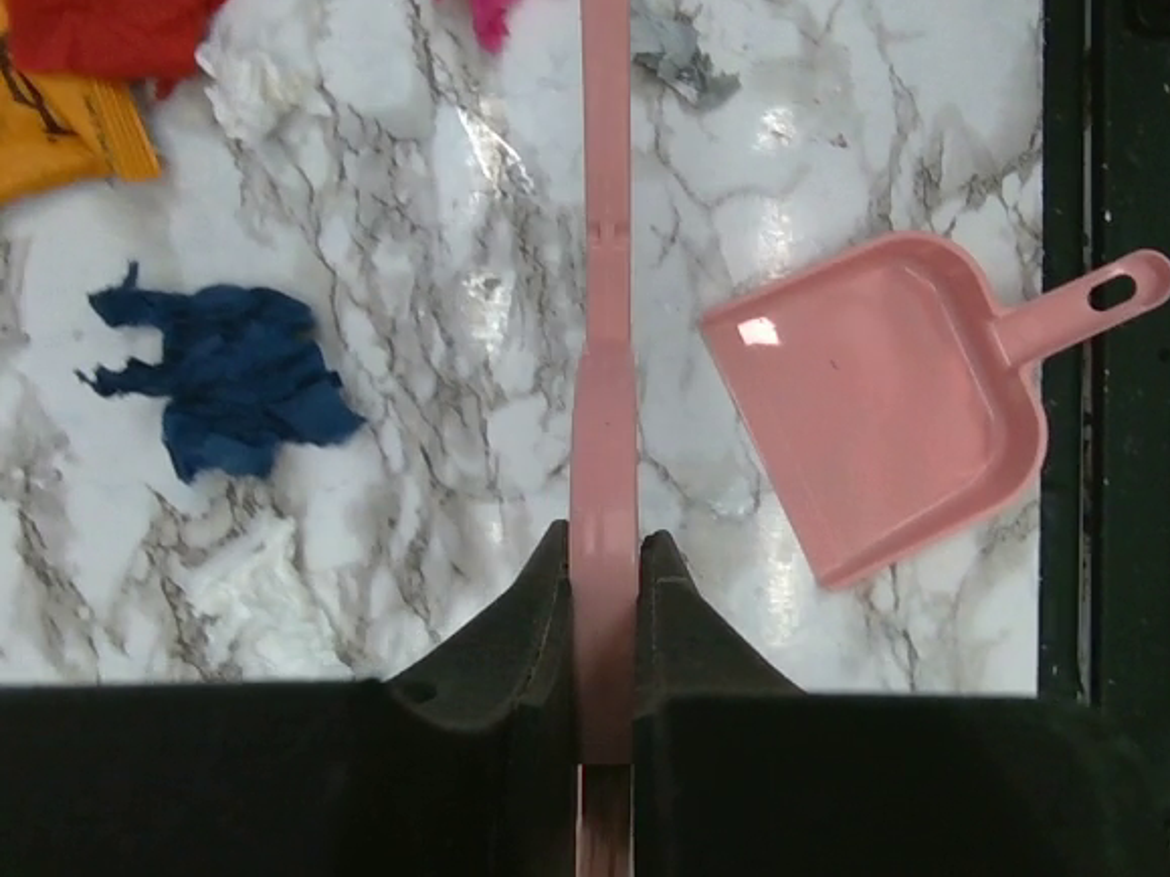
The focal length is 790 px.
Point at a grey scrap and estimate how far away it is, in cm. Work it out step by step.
Position in the image: (661, 41)
Opposite edges: (656, 76), (692, 27)
Apparent size = √((692 − 656)² + (76 − 27)²) = 61 px
Actual size ≈ 2.7 cm
Depth = focal length × actual size / apparent size = 790 × 2.7 / 61 = 35.0 cm
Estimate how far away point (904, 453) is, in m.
0.386
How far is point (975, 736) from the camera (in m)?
0.032
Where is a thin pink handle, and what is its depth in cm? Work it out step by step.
Position in the image: (1061, 318)
Opposite edges: (1074, 279), (1099, 332)
Apparent size = √((1099 − 1074)² + (332 − 279)²) = 59 px
Actual size ≈ 2.7 cm
Depth = focal length × actual size / apparent size = 790 × 2.7 / 59 = 36.2 cm
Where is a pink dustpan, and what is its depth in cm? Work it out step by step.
Position in the image: (878, 368)
Opposite edges: (907, 233), (1024, 488)
Apparent size = √((1024 − 907)² + (488 − 233)²) = 281 px
Actual size ≈ 13.0 cm
Depth = focal length × actual size / apparent size = 790 × 13.0 / 281 = 36.5 cm
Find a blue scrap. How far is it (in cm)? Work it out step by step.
Position in the image: (249, 384)
Opposite edges: (171, 294), (260, 478)
Apparent size = √((260 − 171)² + (478 − 294)²) = 204 px
Actual size ≈ 8.7 cm
Depth = focal length × actual size / apparent size = 790 × 8.7 / 204 = 33.7 cm
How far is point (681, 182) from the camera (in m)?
0.376
